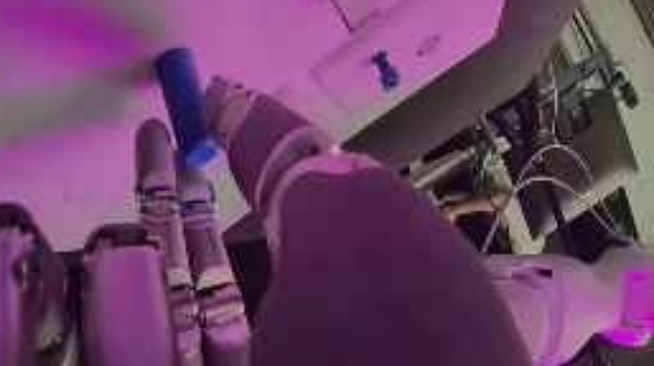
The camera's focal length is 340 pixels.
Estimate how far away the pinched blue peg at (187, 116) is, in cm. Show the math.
Actual size: about 4.6 cm
Edges: (169, 49), (201, 164)
Size in the image = sqrt((201 - 169)^2 + (164 - 49)^2) = 119 px
Distance from the camera = focal length * actual size / size in the image = 340 * 4.6 / 119 = 13.1 cm
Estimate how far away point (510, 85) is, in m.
0.52
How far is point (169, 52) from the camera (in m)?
0.14
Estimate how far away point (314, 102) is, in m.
0.25
